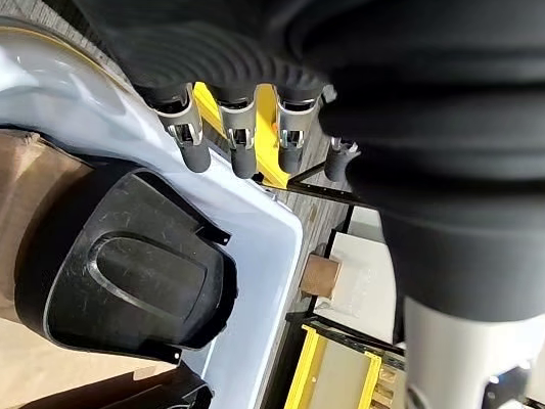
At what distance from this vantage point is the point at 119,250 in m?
0.222

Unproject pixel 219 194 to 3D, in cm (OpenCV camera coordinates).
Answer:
(-4.5, -0.8, 26.9)

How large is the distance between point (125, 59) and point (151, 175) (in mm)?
133

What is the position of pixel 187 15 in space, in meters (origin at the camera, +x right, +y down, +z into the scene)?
(-0.018, -0.038, 0.070)

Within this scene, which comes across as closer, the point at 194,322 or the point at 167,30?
the point at 167,30

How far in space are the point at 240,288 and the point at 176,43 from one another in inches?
12.92

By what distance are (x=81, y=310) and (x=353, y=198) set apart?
0.574m

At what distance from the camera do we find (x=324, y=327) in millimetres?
1217

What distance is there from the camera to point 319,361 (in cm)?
124.0

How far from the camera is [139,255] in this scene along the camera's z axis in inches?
9.53

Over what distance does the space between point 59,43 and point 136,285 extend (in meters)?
0.173

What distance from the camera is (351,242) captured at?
135.4 centimetres

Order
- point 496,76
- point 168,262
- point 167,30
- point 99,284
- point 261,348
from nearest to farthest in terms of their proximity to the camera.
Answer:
point 496,76, point 167,30, point 99,284, point 168,262, point 261,348

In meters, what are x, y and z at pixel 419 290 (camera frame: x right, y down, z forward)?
(0.029, 0.017, 0.062)

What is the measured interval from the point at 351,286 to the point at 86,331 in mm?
1215

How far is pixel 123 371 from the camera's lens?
0.863ft

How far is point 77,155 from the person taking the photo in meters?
0.204

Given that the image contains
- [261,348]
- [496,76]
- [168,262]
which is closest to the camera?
[496,76]

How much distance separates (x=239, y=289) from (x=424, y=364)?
1.069 feet

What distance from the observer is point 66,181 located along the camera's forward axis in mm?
186

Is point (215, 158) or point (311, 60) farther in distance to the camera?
point (215, 158)

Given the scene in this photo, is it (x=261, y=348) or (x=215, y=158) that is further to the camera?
(x=261, y=348)

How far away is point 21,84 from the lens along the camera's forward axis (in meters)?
0.121
